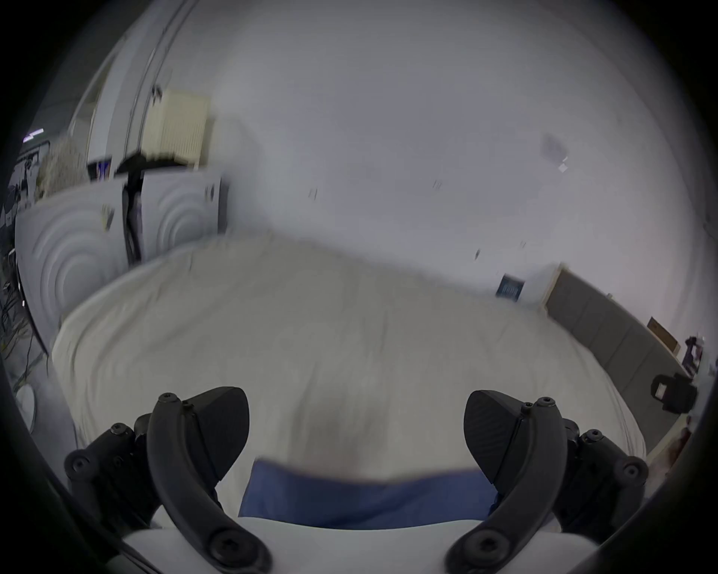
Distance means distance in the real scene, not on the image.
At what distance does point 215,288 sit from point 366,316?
17.76 inches

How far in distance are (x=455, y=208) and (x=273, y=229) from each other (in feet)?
3.490

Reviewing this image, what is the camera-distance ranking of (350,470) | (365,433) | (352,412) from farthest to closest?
(352,412)
(365,433)
(350,470)

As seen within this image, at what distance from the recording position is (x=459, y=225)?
1039mm

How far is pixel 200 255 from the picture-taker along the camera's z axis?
683 mm

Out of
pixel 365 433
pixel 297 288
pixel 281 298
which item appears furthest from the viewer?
pixel 297 288

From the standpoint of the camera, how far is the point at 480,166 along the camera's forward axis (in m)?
0.885

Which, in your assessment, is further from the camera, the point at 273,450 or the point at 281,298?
the point at 281,298

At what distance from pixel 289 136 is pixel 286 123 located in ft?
0.296

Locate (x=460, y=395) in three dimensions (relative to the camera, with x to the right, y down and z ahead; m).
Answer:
(0.225, 0.238, 0.400)

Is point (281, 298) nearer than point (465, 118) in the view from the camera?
Yes

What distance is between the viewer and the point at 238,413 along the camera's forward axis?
0.252ft

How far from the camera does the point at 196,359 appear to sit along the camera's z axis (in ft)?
1.063

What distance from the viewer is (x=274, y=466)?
0.215m

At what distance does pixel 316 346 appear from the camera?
1.484 ft

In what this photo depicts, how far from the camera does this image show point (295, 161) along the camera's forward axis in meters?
1.032

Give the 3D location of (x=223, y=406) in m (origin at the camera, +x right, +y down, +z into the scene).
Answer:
(-0.055, 0.048, 0.067)

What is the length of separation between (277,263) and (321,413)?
0.618 m

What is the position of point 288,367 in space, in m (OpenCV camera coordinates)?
(-0.137, 0.155, 0.382)

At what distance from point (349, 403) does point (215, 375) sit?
25.2 cm

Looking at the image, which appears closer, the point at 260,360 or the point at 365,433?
the point at 365,433

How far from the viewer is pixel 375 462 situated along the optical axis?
25.3 cm

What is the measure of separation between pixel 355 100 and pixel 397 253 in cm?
89.2
